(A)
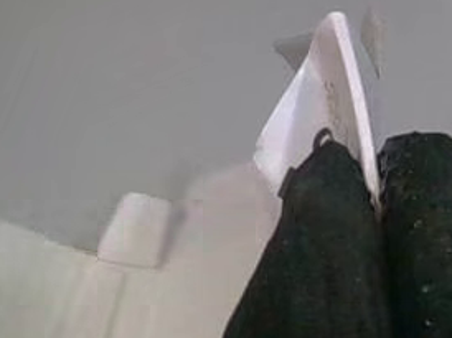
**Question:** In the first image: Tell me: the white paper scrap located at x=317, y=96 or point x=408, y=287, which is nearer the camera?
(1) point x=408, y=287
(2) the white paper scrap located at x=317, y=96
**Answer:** 1

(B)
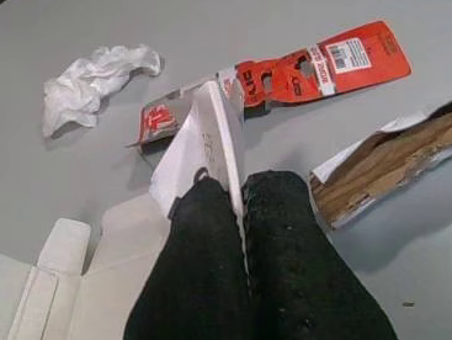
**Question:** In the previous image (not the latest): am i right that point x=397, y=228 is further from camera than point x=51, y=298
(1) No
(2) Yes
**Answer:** 1

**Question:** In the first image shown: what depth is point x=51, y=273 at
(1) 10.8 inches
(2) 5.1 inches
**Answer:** 1

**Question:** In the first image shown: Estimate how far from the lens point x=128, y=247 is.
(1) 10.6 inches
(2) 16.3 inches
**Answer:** 1

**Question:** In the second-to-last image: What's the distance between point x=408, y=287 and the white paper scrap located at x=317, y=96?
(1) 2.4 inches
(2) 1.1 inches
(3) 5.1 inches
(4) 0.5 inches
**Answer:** 1

